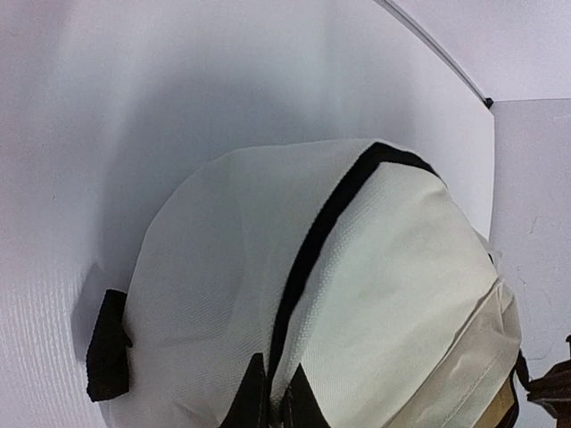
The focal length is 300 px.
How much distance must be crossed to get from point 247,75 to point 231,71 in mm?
13

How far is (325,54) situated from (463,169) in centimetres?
36.1

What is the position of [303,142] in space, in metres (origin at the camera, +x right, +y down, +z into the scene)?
(0.021, -0.054, 0.243)

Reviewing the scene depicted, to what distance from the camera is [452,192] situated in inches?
17.14

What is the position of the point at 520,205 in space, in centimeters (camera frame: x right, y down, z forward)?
(57.9, -0.7, 56.6)

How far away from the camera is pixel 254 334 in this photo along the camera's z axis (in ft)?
0.28

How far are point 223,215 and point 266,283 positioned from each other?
0.122 ft

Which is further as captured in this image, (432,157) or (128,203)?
(432,157)

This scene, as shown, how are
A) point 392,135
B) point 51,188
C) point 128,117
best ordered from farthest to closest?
1. point 392,135
2. point 128,117
3. point 51,188

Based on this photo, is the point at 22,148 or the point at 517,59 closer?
the point at 22,148

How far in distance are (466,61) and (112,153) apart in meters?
0.61

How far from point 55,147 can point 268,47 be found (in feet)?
0.55

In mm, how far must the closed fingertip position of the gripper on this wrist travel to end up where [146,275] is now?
78

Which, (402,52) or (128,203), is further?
(402,52)

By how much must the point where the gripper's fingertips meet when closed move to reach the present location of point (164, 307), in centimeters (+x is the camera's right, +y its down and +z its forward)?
(-4.9, -0.9, 2.7)

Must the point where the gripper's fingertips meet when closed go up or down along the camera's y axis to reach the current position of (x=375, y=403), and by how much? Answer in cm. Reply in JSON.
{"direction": "down", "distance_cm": 7.3}

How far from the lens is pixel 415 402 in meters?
0.17

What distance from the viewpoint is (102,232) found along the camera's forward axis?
159 millimetres

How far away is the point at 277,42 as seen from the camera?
0.22 meters

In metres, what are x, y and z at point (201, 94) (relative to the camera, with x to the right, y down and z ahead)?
(-0.051, -0.076, 0.189)

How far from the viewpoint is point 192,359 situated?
10.6cm

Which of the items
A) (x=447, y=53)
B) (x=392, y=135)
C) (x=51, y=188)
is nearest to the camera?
(x=51, y=188)

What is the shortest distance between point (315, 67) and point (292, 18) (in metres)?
0.05

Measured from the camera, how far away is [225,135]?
0.20m

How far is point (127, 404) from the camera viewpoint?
0.460 feet

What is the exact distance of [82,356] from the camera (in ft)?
0.50

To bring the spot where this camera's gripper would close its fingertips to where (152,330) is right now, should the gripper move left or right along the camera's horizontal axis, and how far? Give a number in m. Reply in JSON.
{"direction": "left", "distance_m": 0.058}
